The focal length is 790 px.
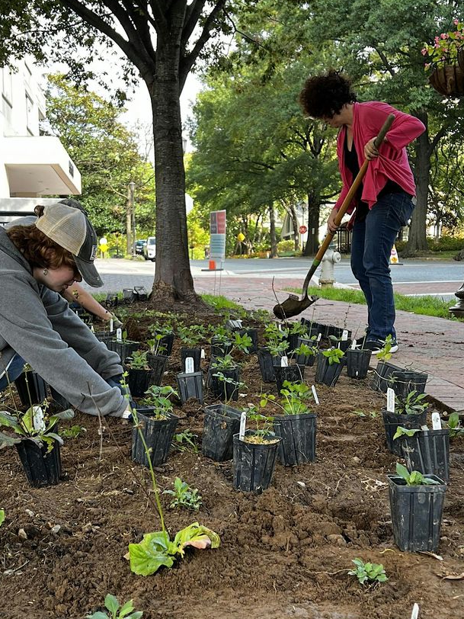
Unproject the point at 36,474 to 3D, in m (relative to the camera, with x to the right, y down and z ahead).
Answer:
(-0.83, 0.70, 3.28)

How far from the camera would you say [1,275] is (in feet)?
11.3

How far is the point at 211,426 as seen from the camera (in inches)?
140

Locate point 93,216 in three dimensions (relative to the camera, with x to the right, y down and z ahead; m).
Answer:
(-9.53, -6.32, 54.39)

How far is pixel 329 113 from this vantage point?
218 inches

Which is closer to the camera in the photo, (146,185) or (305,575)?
(305,575)

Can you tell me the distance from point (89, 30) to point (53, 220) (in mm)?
8517

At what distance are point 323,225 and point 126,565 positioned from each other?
1912 inches

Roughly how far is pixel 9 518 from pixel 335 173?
33.2 meters

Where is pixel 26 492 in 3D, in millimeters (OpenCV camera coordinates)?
(-850, 758, 3185)

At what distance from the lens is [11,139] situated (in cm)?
3211

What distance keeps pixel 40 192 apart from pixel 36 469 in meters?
40.0

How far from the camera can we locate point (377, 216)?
214 inches

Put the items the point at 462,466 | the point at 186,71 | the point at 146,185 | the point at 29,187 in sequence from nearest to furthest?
the point at 462,466
the point at 186,71
the point at 29,187
the point at 146,185

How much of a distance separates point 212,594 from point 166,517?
0.61 metres

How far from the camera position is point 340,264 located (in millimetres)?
22623

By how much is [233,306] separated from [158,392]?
17.2ft

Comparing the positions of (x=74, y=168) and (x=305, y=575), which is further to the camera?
(x=74, y=168)

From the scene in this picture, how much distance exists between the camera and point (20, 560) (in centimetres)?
254

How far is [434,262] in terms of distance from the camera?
25.1 meters

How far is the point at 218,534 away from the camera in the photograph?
8.64 feet

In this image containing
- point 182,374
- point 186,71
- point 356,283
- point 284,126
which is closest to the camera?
point 182,374

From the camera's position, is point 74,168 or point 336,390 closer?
point 336,390
